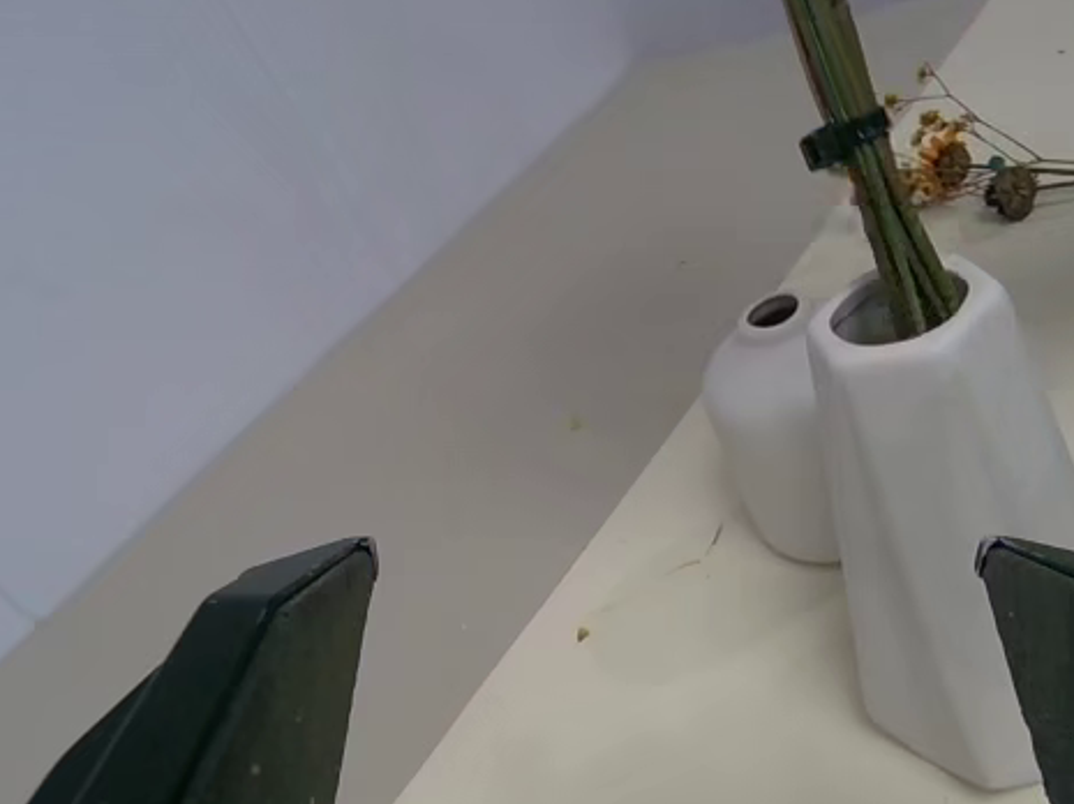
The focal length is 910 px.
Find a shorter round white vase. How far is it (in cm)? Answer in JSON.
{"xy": [772, 421], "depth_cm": 30.6}
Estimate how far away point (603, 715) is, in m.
0.325
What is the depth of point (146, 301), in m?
0.656
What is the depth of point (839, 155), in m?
0.182
